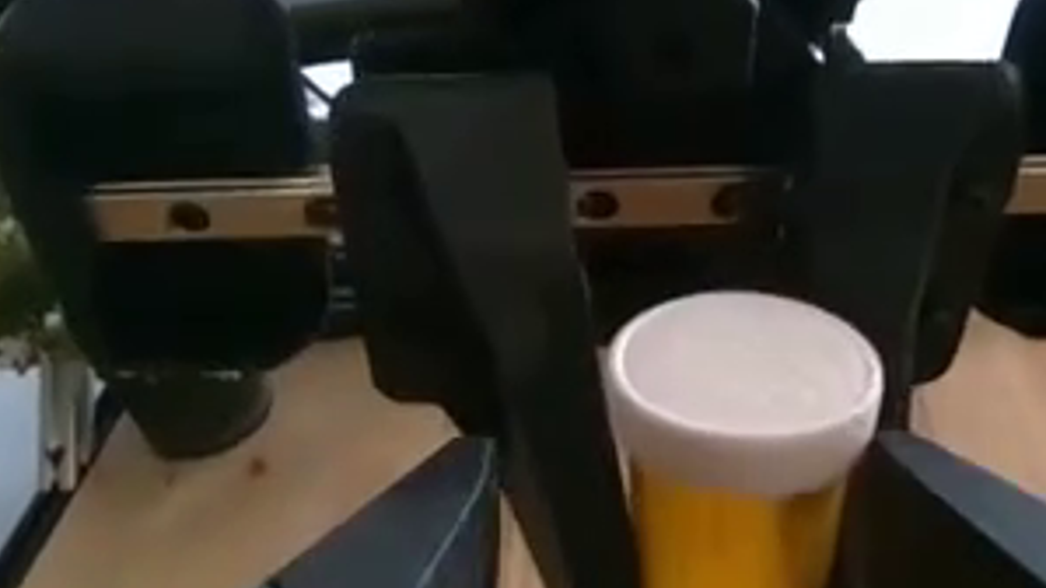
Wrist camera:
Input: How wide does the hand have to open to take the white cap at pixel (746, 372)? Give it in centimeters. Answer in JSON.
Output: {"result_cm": 2.6}
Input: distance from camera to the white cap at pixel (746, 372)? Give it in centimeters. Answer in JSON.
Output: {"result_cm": 11.0}
